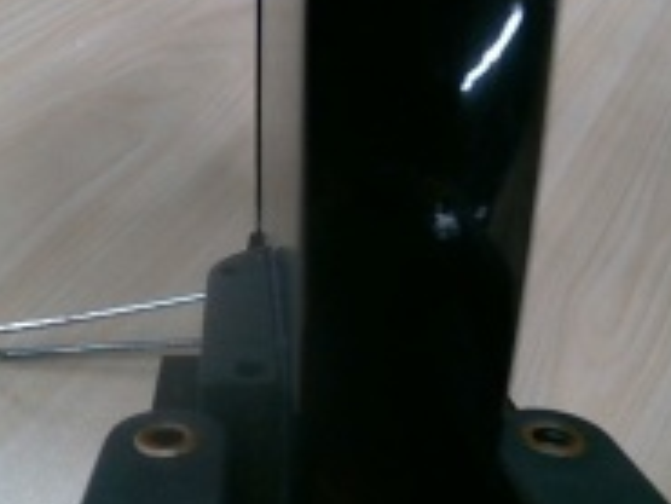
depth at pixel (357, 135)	54 mm
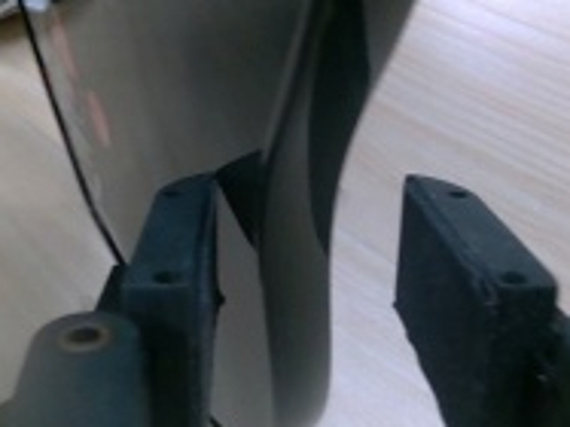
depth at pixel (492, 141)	255 mm
